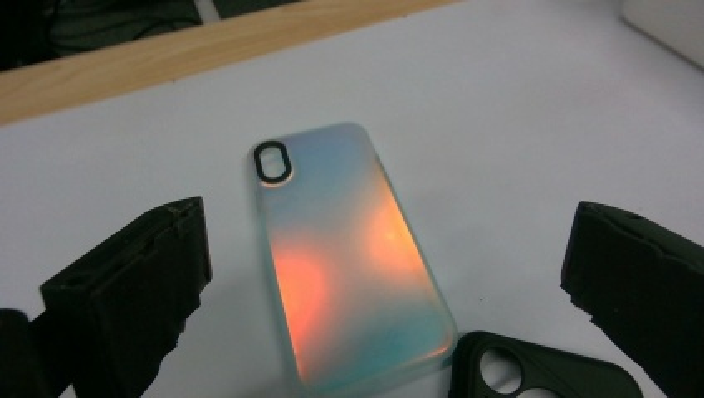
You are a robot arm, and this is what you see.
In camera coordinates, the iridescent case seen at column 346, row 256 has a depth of 188 mm.
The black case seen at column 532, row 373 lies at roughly 149 mm from the camera.
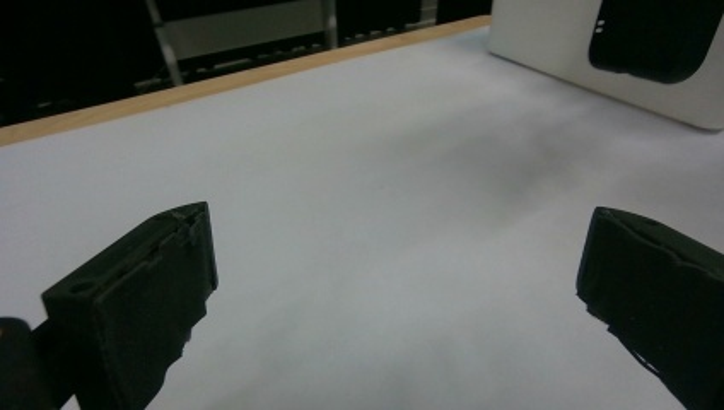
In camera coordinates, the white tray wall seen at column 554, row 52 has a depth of 399 mm.
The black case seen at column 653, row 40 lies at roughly 181 mm from the camera.
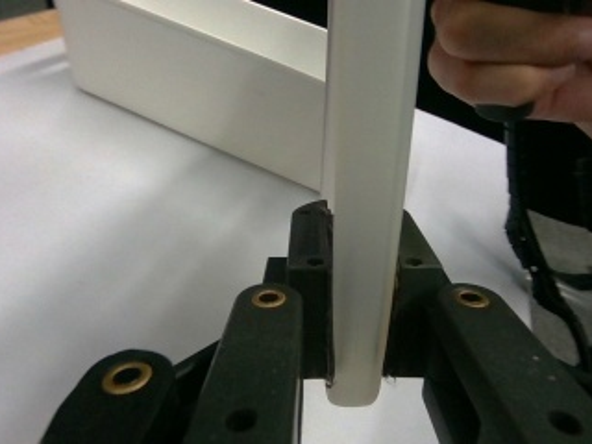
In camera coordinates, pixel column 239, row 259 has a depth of 263 mm.
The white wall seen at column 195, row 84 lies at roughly 303 mm from the camera.
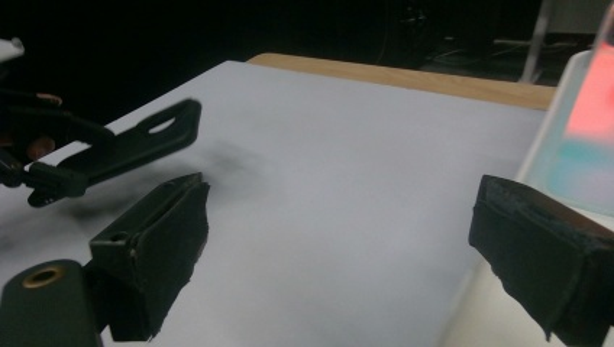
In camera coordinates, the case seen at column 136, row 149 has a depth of 282 mm.
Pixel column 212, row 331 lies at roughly 217 mm from the camera.
